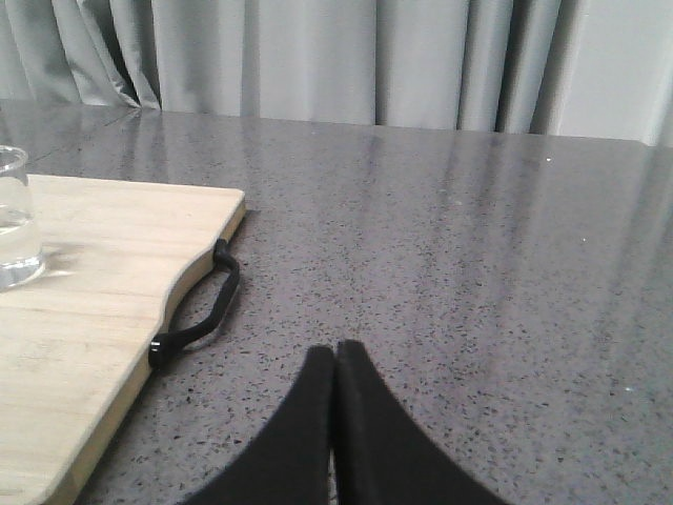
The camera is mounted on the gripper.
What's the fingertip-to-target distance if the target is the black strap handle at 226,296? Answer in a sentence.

The gap between the jaw tips and the black strap handle at 226,296 is about 17 cm.

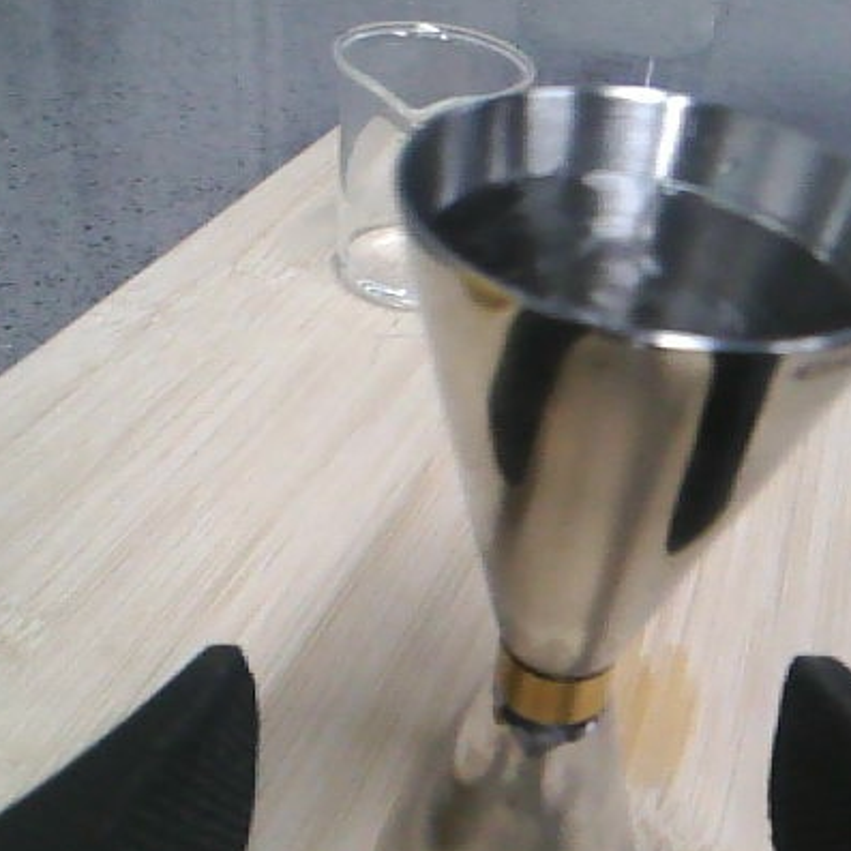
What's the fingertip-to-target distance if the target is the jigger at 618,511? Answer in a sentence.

The gap between the jaw tips and the jigger at 618,511 is about 3 cm.

